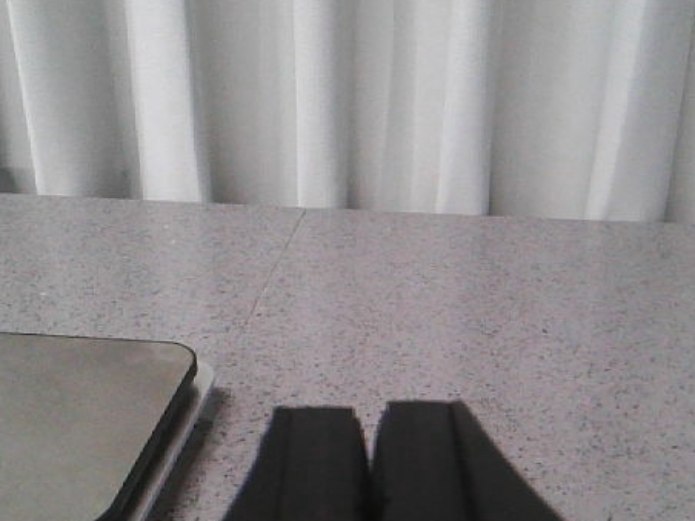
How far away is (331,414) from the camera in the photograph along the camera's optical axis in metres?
0.106

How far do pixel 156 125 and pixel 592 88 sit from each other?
15.66 inches

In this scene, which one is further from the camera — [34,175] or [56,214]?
[34,175]

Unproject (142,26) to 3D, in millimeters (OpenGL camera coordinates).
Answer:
(-181, 206, -670)

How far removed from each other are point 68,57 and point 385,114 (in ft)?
0.969

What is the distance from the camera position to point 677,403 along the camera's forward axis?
432 millimetres

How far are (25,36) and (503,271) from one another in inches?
18.36

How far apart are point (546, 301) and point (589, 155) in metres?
0.212

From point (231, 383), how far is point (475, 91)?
354 millimetres

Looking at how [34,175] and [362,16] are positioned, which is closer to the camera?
[362,16]

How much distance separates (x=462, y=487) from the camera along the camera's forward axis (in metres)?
0.091

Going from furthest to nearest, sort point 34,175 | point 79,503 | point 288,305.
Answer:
1. point 34,175
2. point 288,305
3. point 79,503

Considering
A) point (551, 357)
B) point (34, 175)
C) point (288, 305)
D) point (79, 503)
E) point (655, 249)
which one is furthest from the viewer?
point (34, 175)

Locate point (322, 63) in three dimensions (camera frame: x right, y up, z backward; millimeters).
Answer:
(-22, 171, -657)

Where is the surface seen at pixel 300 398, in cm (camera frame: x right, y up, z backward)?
(-2.7, -8.0, -43.8)

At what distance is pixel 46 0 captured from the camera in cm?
67.3

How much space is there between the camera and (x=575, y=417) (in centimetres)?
42.1

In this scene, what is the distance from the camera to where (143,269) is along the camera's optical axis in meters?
0.591

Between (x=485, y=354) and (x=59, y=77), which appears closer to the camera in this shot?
(x=485, y=354)

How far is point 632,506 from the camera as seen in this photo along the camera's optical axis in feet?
1.177

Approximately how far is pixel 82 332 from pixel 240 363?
0.378ft

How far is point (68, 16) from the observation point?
0.689m

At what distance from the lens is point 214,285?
567mm
